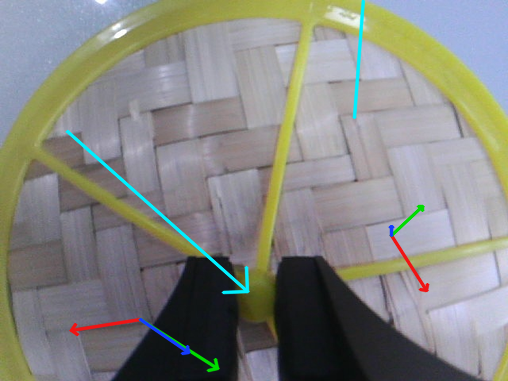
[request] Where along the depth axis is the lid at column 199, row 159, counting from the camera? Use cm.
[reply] 13.8
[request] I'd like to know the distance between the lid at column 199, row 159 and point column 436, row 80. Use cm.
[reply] 9.3
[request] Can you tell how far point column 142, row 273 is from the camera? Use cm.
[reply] 13.7
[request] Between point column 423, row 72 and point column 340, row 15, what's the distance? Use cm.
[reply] 3.8
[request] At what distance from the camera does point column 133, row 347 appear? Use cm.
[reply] 13.8
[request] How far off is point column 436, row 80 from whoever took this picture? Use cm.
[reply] 14.8
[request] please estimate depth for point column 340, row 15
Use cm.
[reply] 14.9
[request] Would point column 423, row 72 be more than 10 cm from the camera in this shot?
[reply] yes
